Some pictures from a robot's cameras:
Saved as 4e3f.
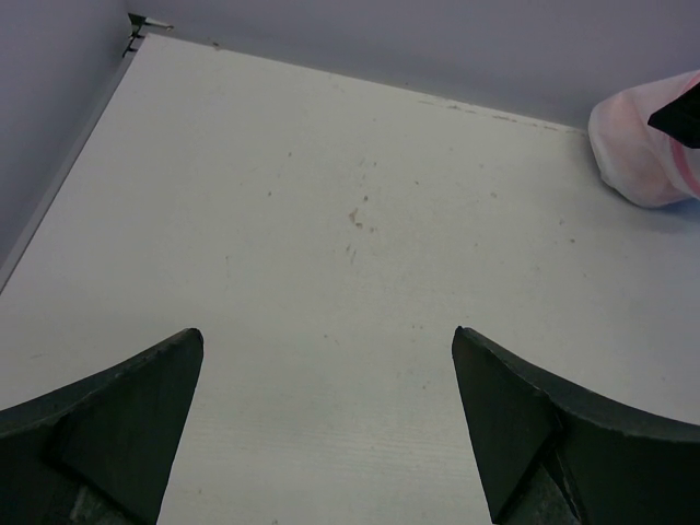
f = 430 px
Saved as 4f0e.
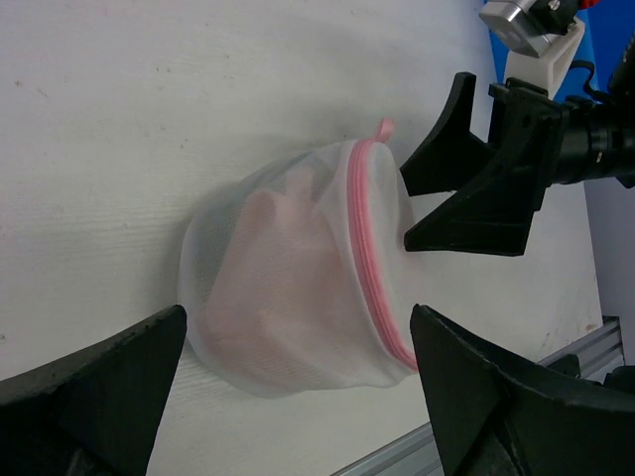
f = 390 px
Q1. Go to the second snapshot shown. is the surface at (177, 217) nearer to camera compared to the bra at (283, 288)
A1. No

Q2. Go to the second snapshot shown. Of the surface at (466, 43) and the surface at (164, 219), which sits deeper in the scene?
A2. surface at (466, 43)

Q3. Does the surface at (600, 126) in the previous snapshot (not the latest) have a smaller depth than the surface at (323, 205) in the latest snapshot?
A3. No

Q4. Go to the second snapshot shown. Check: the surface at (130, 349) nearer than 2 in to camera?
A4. No

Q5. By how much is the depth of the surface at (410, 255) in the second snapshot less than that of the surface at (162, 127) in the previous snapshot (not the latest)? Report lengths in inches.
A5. 7.5

